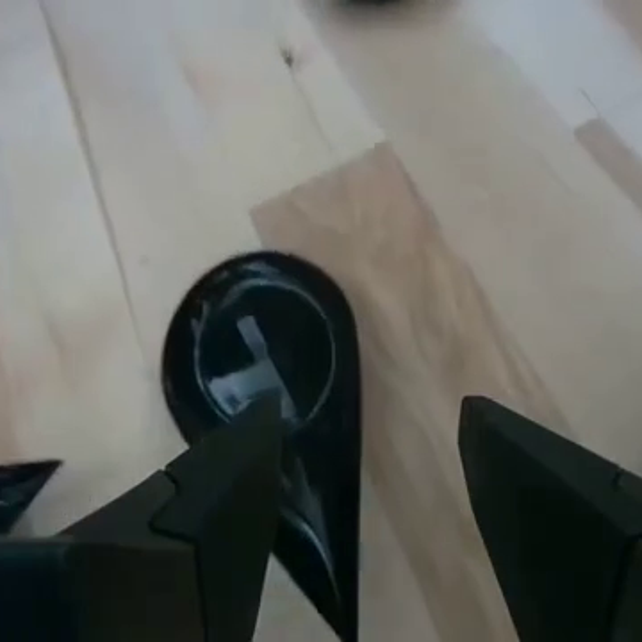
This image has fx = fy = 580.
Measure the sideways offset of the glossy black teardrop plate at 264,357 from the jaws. 2.4 centimeters left.
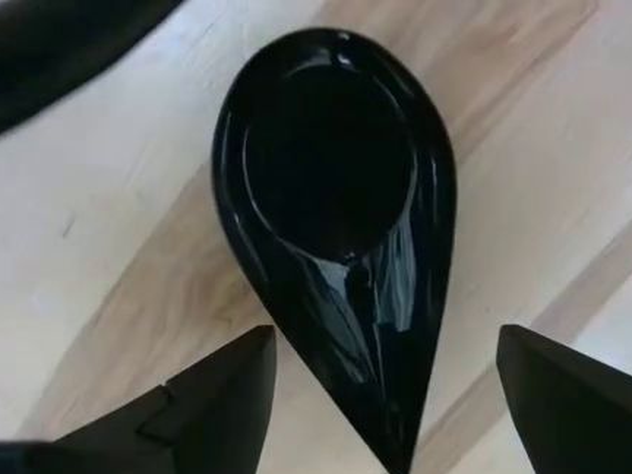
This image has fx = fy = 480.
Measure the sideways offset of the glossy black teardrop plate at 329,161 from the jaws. 1.4 centimeters left.
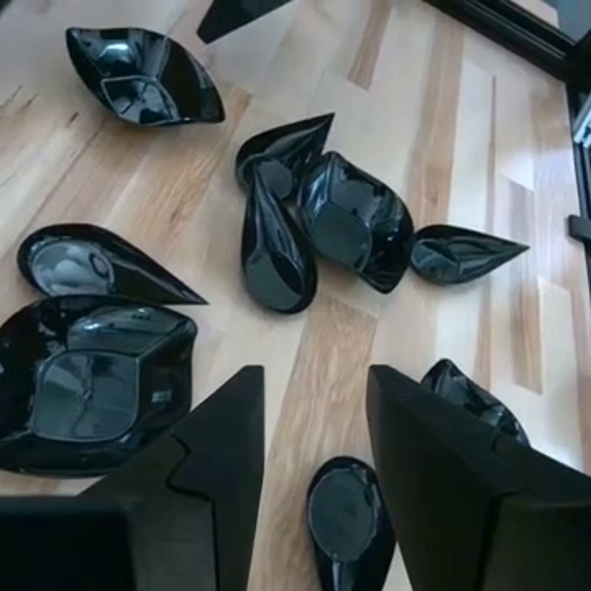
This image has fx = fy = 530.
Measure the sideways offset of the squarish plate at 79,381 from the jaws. 9.3 centimeters left.
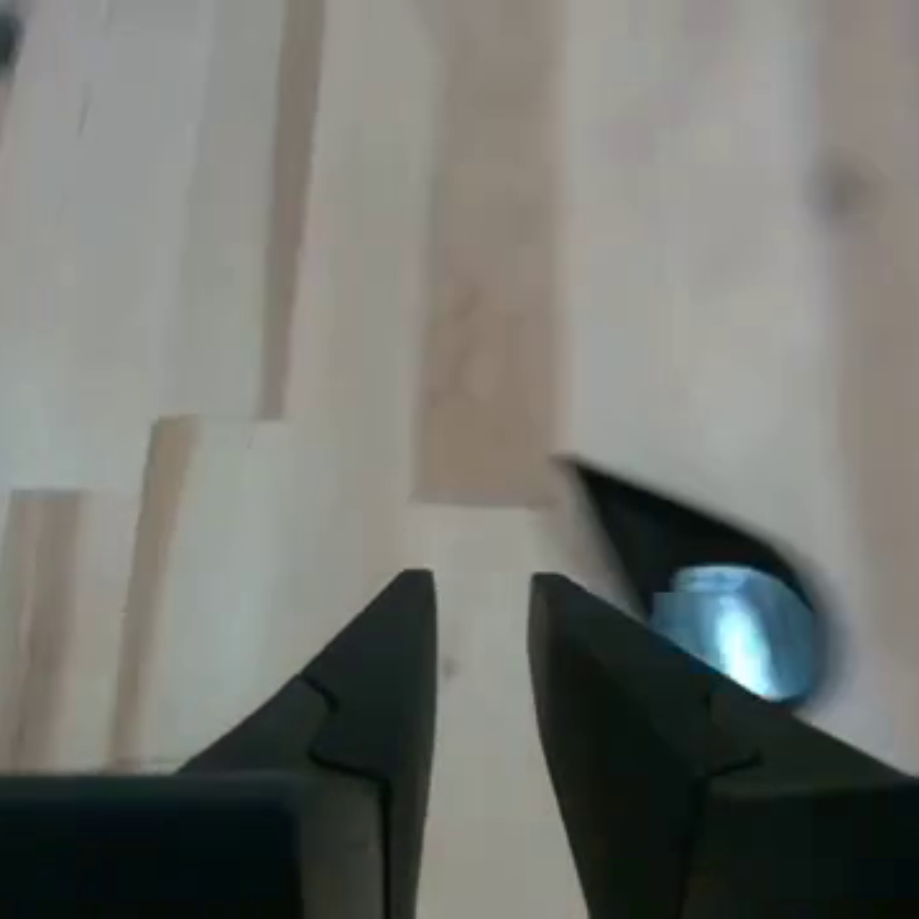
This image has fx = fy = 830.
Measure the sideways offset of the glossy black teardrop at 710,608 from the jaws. 8.0 centimeters right.
